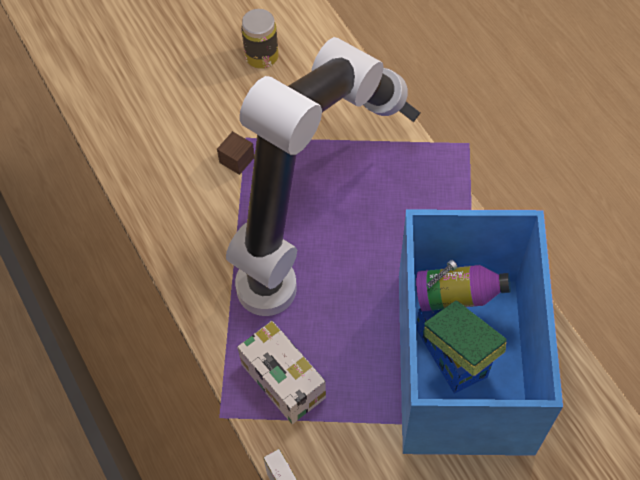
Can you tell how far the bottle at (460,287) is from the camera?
1.52 meters.
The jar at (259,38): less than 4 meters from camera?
Yes.
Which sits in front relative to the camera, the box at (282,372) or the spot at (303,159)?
The box at (282,372).
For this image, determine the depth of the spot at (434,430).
1.45 meters.
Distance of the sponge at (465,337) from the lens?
1.47 meters.
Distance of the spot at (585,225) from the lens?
2.42 meters.
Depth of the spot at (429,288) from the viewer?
1.53 meters.
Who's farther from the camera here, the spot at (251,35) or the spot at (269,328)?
The spot at (251,35).
